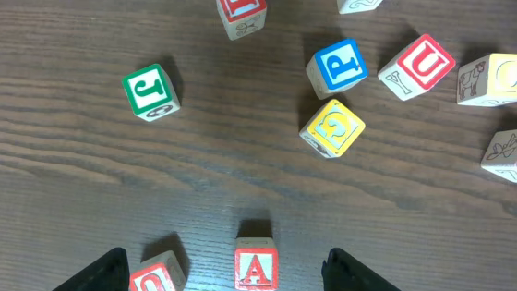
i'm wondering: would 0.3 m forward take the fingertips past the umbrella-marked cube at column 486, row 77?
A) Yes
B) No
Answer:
A
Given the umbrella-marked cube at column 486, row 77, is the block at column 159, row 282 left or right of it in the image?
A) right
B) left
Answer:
B
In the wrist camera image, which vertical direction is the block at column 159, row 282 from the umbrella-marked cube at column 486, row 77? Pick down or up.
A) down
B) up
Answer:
A
